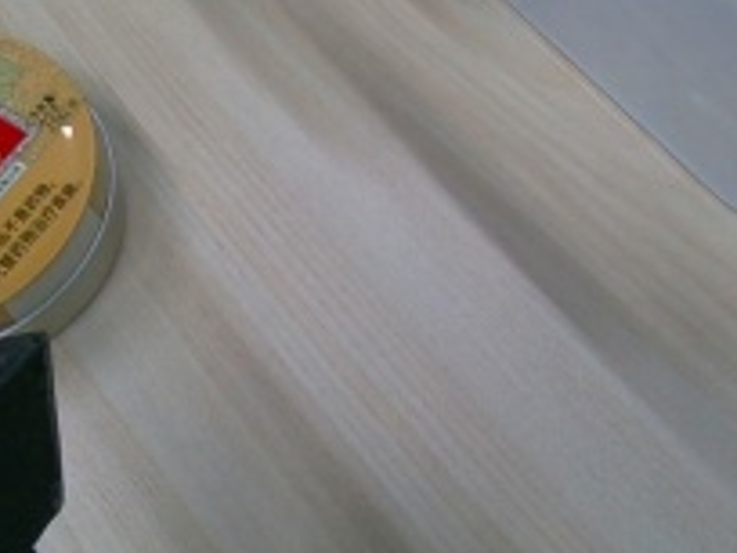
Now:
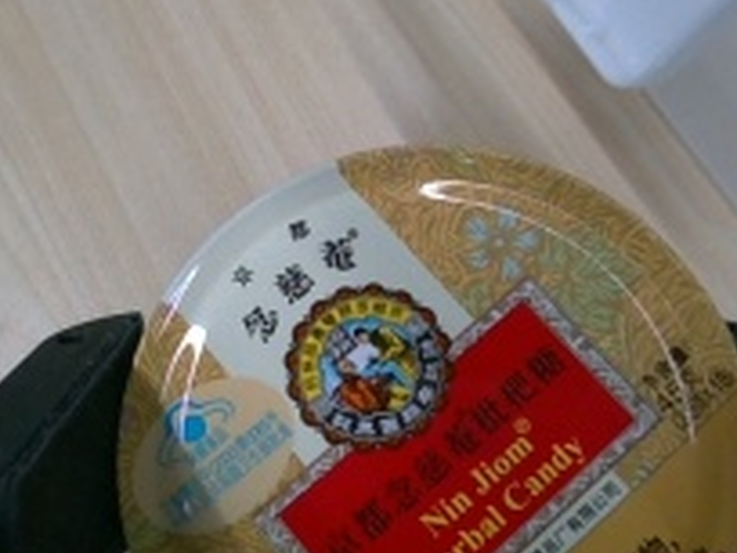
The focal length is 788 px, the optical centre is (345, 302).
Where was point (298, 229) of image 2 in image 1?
moved
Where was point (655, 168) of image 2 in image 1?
out of view
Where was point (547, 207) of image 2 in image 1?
moved
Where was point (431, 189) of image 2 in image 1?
moved
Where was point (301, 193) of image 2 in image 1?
moved
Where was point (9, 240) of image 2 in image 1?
out of view
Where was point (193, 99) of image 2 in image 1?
out of view
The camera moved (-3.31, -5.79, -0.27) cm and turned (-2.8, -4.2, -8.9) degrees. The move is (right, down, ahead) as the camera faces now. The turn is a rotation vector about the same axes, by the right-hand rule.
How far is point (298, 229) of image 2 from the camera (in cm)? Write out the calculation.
Same point in image 1: it moved, so can't triangulate
Depth ≈ 7.8 cm
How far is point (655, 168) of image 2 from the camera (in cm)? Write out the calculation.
Same point in image 1: out of view, so can't triangulate
Depth ≈ 19.6 cm
